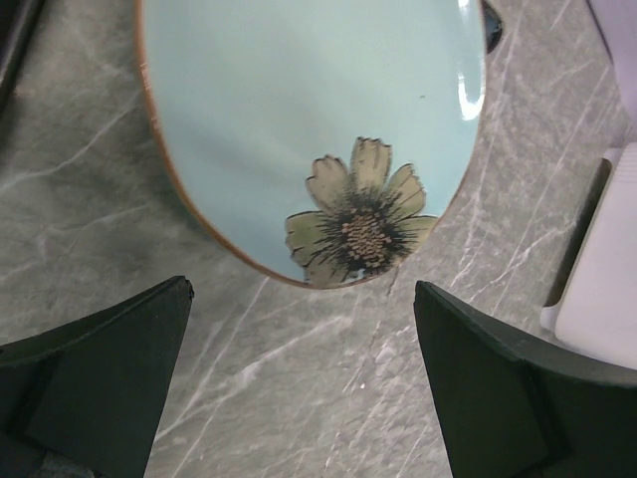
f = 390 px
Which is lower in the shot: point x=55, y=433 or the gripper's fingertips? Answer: point x=55, y=433
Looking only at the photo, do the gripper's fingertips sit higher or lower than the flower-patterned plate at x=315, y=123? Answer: lower
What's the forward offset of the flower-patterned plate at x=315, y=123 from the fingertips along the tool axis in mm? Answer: 81
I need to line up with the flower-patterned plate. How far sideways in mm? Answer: right: 4
